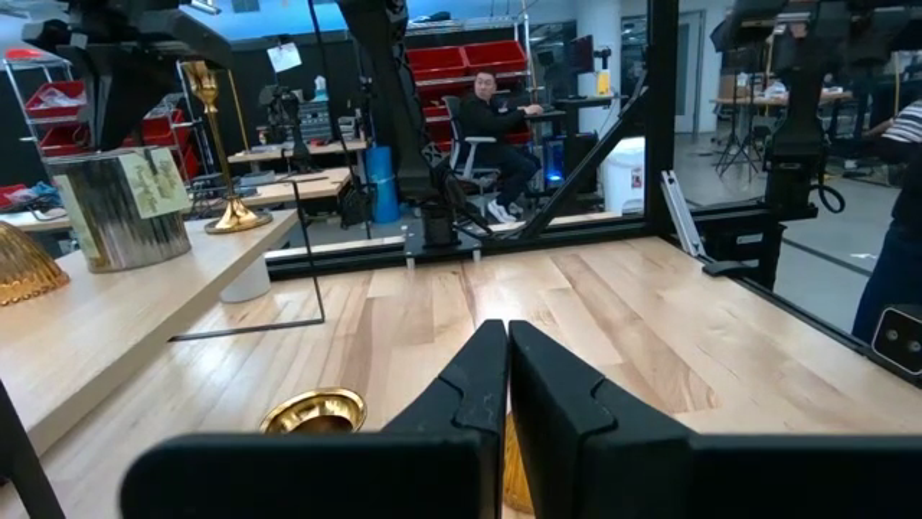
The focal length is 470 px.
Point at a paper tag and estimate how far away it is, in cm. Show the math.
Location: (159, 189)
Opposite edges: (132, 189), (178, 173)
Apparent size = √((178 - 132)² + (189 - 173)²) = 49 px
Physical size ≈ 3.8 cm
Distance from the camera = focal length × physical size / apparent size = 470 × 3.8 / 49 = 36.4 cm
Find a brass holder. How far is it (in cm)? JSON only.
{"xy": [238, 221], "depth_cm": 47.3}
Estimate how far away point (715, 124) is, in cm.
400.8
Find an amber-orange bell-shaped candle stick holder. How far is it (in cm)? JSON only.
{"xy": [33, 274], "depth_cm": 34.1}
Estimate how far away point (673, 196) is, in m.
0.73
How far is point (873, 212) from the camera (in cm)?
324.0
